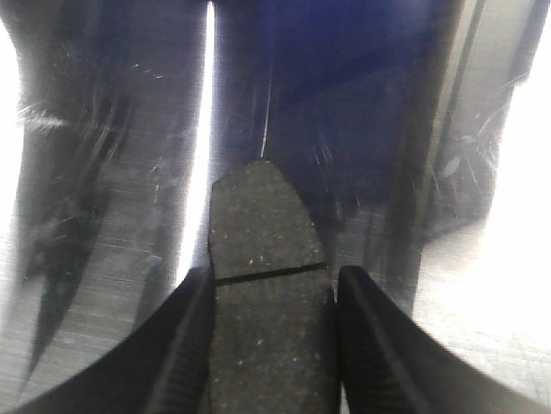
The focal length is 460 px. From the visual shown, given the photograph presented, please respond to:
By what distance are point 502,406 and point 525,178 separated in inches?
7.33

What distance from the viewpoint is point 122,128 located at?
0.780 feet

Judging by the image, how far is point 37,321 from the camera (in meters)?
0.21

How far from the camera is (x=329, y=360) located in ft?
0.36

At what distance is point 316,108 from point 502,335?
0.441 feet

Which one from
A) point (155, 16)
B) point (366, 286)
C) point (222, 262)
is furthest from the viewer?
point (155, 16)

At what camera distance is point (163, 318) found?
9.2 centimetres

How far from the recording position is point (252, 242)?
0.446 ft

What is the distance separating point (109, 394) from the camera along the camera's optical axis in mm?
67

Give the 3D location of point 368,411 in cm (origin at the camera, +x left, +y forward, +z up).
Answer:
(-1.7, 9.0, -3.8)

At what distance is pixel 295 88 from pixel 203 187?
0.231 feet

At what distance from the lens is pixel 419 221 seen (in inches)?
8.66

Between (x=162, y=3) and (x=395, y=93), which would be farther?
(x=162, y=3)

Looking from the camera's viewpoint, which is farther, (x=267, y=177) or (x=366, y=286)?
(x=267, y=177)

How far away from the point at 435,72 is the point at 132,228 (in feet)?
0.56

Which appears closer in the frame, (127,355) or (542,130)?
(127,355)

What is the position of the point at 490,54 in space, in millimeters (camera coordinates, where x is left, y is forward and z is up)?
(-112, 239, 79)

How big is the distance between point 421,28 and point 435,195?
9.3 cm

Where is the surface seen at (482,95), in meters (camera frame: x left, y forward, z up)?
(-0.104, 0.234, 0.057)

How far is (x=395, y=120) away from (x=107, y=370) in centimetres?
19.2

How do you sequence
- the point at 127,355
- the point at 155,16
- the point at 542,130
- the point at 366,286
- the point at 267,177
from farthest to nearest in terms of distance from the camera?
the point at 155,16 → the point at 542,130 → the point at 267,177 → the point at 366,286 → the point at 127,355

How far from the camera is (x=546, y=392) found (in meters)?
0.20

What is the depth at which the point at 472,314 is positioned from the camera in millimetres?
209
